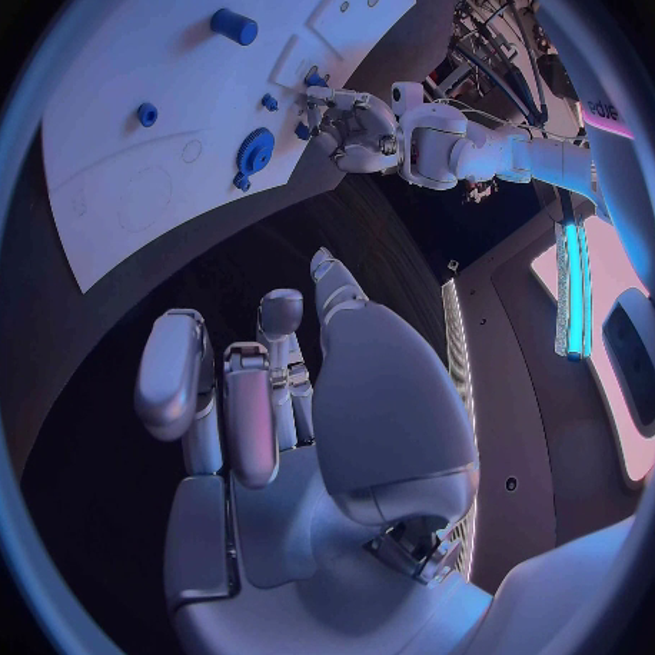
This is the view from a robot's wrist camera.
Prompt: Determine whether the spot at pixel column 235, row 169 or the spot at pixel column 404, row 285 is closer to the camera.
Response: spot at pixel column 235, row 169

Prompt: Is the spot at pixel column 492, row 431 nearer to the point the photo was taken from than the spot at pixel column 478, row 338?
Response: yes

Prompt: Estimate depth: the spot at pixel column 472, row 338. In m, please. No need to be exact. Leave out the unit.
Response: 1.6

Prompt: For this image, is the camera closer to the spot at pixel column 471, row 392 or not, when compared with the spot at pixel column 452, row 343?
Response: yes

